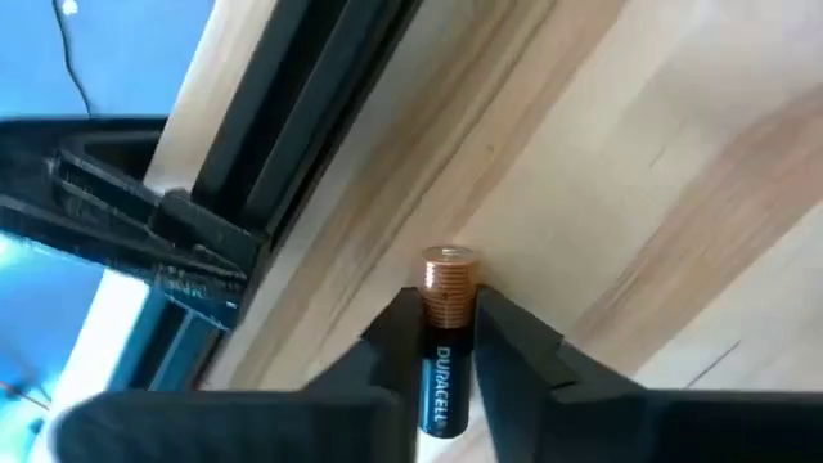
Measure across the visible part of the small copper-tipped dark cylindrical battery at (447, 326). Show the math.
Actual size ~ 4.4 cm
Endpoints: (447, 246), (447, 437)
Size in pixels = 437 - 246 = 191 px
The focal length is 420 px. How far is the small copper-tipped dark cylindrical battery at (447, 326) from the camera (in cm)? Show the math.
Depth = focal length * actual size / size in pixels = 420 * 4.4 / 191 = 9.7 cm
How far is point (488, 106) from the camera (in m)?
0.088
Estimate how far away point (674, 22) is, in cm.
7.8
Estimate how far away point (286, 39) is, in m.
0.081
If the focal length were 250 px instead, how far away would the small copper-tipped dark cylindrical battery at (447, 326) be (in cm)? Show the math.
Depth = focal length * actual size / size in pixels = 250 * 4.4 / 191 = 5.8 cm
